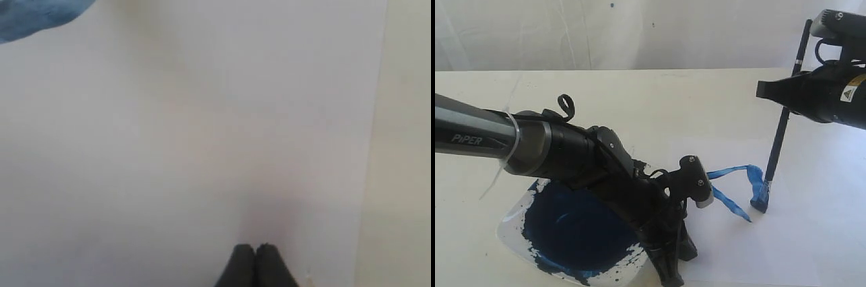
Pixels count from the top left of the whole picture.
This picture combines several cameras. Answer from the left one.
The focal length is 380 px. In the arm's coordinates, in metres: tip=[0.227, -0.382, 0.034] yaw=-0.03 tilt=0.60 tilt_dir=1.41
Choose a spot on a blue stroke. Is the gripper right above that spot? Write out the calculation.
Blue stroke: pixel (35, 17)
Where the gripper would land: (250, 272)
Gap right in the image ≈ -0.086 m
Gap up in the image ≈ 0.097 m
Image right, in the arm's axes = (cos(yaw), sin(yaw)) = (cos(-0.03), sin(-0.03)) = (1.000, -0.030)
Image up, in the arm's axes = (-sin(yaw), cos(yaw)) = (0.030, 1.000)
Move = gap right × image right + gap up × image up = -0.086 × (1.000, -0.030) + 0.097 × (0.030, 1.000) = (-0.083, 0.100) m
Target = tip + move = (0.227, -0.382) + (-0.083, 0.100) = (0.144, -0.282) m
Distance to move = √((-0.083)² + 0.100²) = 0.130 m
Lined up (within 0.02 m)? 0.130 ≥ 0.02, so no
